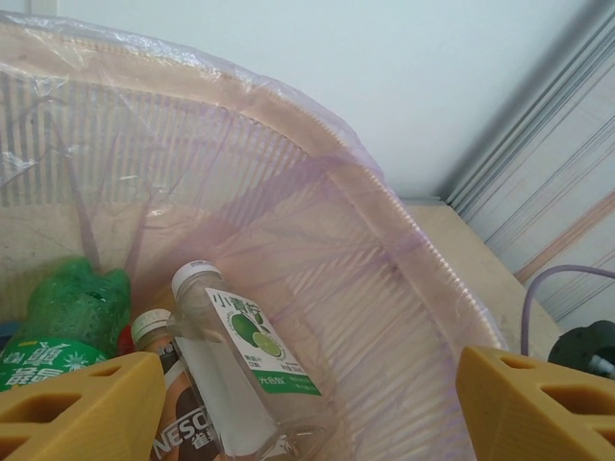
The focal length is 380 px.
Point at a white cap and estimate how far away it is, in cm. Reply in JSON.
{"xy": [193, 268], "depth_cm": 28.0}
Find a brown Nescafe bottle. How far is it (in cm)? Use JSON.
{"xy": [184, 434], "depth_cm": 20.2}
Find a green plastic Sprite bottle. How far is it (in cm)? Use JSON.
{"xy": [78, 307], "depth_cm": 23.0}
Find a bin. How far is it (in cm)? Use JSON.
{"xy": [155, 157], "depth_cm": 24.4}
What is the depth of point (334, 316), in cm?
21.7
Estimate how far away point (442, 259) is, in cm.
17.5
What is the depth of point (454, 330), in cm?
16.3
